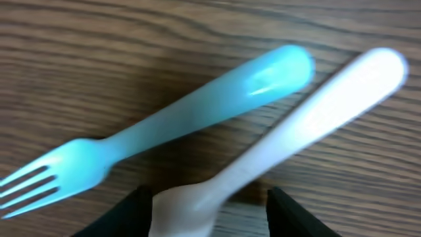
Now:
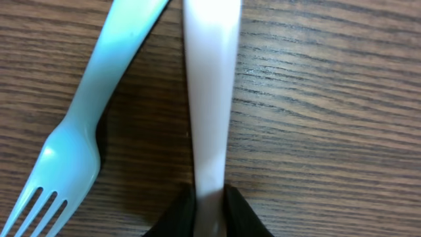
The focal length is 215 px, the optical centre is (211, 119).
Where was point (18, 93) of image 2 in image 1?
[39, 112]
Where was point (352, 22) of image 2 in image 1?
[322, 60]
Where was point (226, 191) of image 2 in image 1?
on the gripper
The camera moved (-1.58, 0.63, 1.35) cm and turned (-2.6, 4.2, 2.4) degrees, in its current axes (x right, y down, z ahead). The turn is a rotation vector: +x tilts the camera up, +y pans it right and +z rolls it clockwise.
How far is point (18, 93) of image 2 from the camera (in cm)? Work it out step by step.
In image 1: (39, 112)
Lens distortion: small
With the camera's turn undone = (39, 112) rotated by (2.6, -4.2, -2.4) degrees = (11, 109)
Parallax in y = 109 - 93 = 16 px
Pixels from centre = 109 - 119 = -10 px
Depth = (focal length · move down - pixels from centre · move ahead) / parallax = (215 · 0.63 - (-10) · 1.35) / 16 = (135.45 - (-13.5)) / 16 = 148.95 / 16 = 9.3 cm
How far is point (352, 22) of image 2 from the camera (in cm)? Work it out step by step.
In image 1: (322, 60)
Lens distortion: small
With the camera's turn undone = (322, 60) rotated by (2.6, -4.2, -2.4) degrees = (301, 47)
Parallax in x = 301 - 352 = -51 px
Pixels from centre = 301 - 211 = 90 px
Depth = (focal length · move right - pixels from centre · move ahead) / parallax = (215 · (-1.58) - 90 · 1.35) / (-51) = (-339.7 - 121.5) / (-51) = -461.2 / (-51) = 9.0 cm
